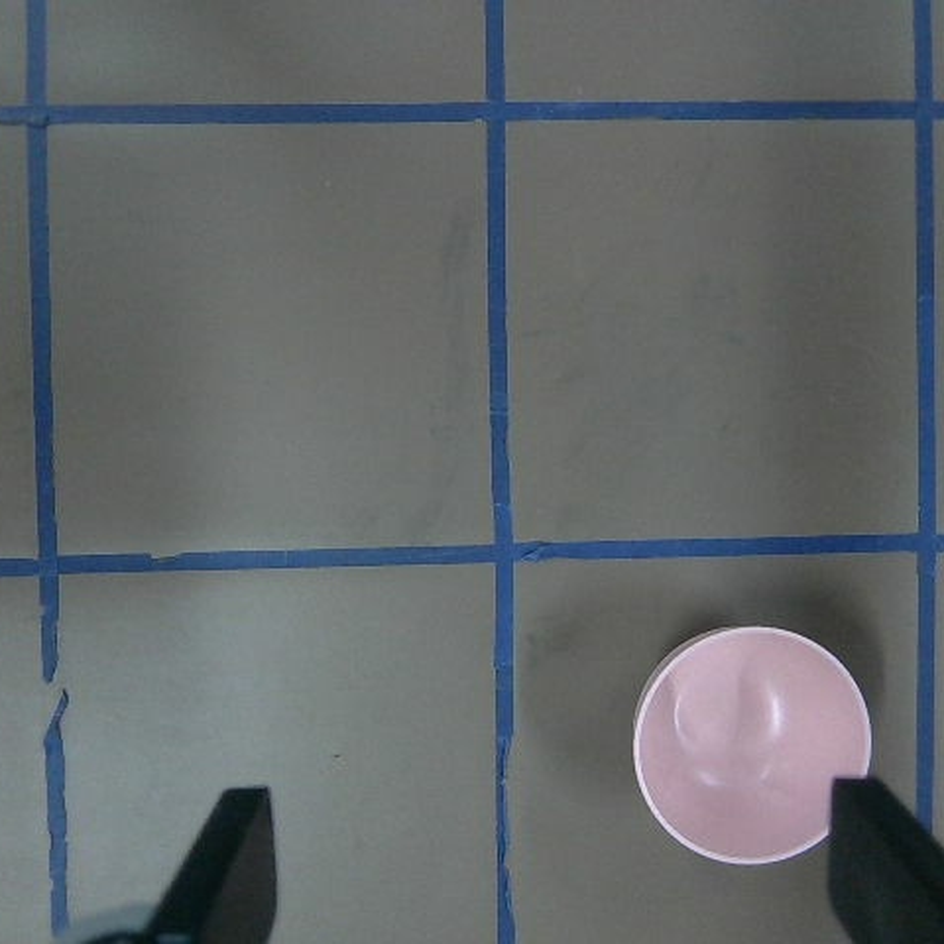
How far across, left or right, is the small pink bowl at (750, 744) from the jaws? Give it in inches.
Answer: right by 5.3 inches
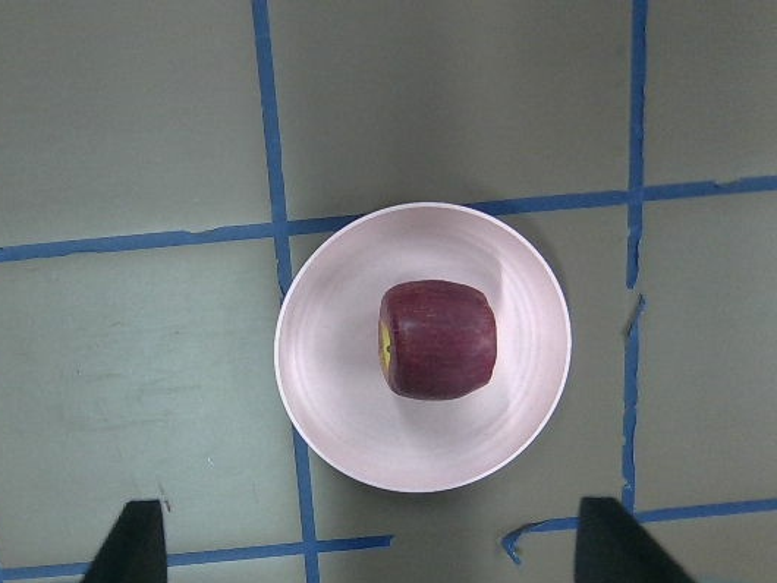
How far across, left or right, is the plate at (332, 397) from the jaws? Give it in inches.
Answer: left by 0.4 inches
